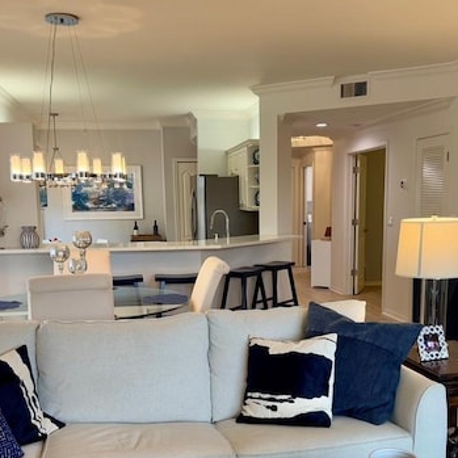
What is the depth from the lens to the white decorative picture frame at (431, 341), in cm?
278.1
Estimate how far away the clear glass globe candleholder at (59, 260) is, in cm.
432.0
